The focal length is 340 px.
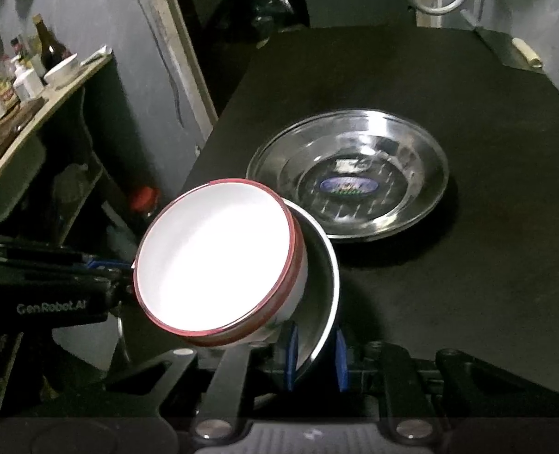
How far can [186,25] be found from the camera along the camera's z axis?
923 millimetres

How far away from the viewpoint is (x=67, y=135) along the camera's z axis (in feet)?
3.386

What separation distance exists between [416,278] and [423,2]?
84.1 centimetres

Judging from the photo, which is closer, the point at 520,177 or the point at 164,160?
the point at 520,177

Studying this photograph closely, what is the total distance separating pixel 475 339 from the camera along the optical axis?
187 millimetres

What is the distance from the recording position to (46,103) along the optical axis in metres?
0.784

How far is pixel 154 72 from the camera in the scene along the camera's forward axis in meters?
0.985

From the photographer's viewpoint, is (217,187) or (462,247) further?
(462,247)

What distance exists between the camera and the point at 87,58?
0.936m

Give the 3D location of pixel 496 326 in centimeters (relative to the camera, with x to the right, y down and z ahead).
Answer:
(14.3, 6.5, 18.8)

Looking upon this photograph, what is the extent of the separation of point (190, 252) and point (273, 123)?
0.878 ft

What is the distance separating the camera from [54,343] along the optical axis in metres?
0.934

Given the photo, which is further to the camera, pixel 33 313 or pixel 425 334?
pixel 425 334

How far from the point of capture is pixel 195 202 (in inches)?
7.01

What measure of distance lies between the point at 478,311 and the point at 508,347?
0.112ft

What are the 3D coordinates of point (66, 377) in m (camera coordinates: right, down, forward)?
(-0.792, 0.524, 0.983)

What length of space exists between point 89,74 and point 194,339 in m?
1.046
